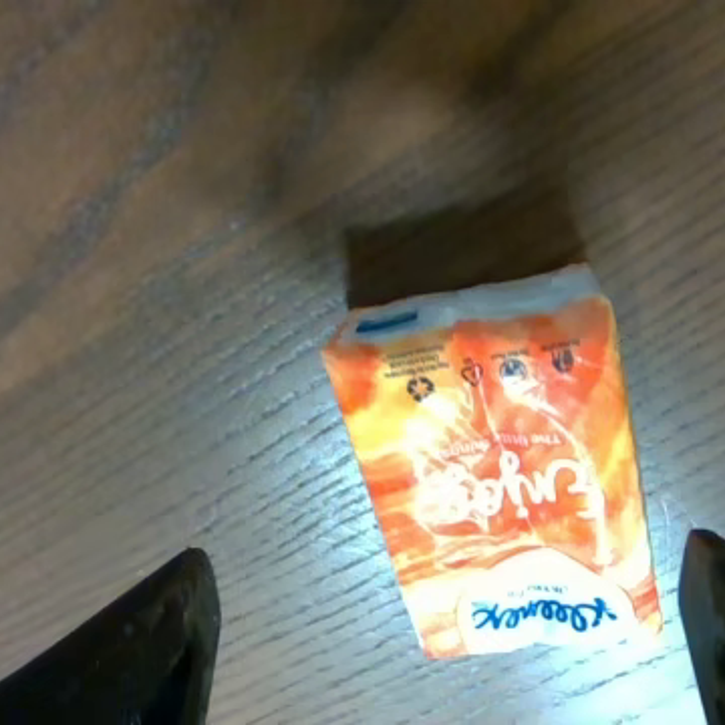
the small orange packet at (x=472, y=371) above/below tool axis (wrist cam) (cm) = up by 2.4
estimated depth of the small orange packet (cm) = 10.9
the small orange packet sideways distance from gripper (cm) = right by 0.6
